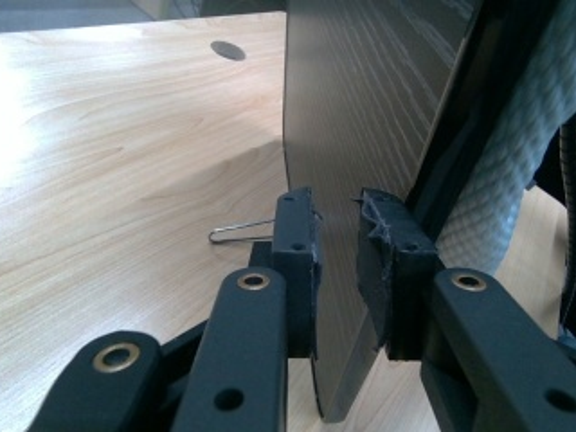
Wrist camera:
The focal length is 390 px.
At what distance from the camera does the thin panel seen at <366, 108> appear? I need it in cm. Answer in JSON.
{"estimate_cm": 14.8}
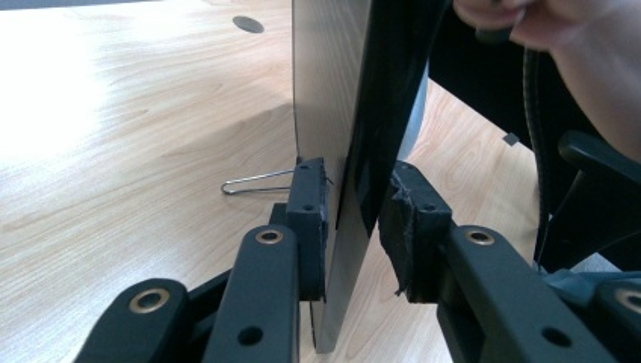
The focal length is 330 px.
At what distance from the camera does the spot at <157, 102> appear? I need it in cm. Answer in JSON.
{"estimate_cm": 33.2}
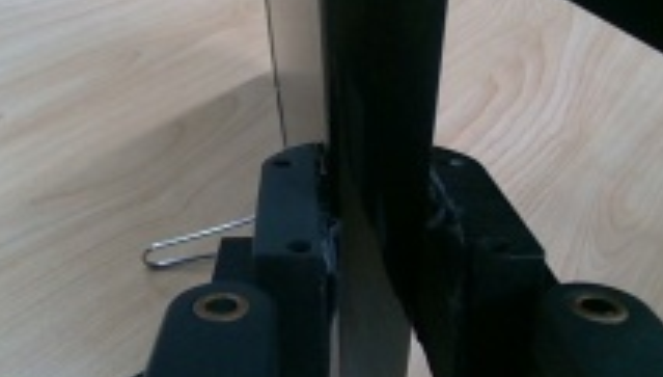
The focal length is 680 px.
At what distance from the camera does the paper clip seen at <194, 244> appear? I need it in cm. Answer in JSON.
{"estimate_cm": 31.6}
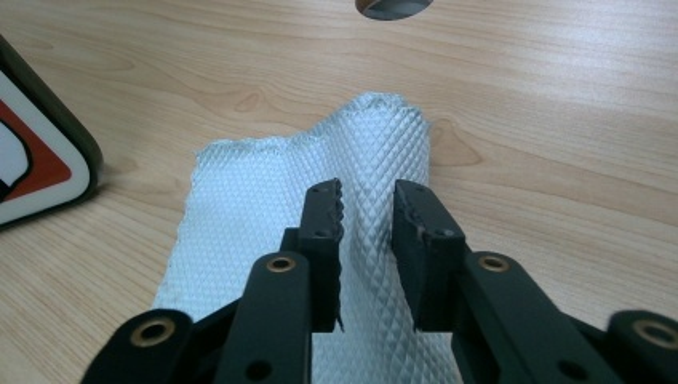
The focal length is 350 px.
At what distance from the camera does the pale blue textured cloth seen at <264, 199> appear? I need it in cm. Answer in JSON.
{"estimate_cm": 15.3}
